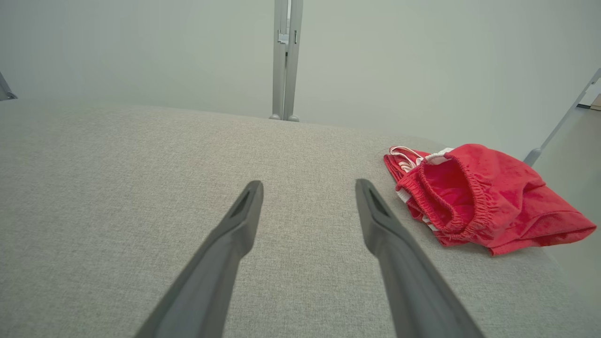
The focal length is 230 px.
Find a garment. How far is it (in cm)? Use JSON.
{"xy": [491, 212], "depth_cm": 25.0}
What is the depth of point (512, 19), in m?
0.576
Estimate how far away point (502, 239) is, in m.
0.275
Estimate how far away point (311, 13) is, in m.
0.592
